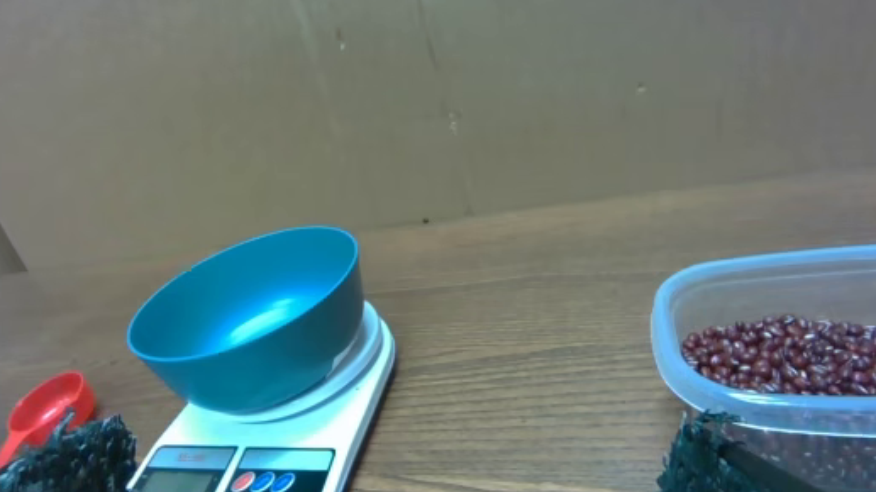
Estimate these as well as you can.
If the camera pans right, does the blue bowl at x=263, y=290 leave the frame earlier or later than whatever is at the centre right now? Earlier.
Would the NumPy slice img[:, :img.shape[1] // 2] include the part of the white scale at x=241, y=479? Yes.
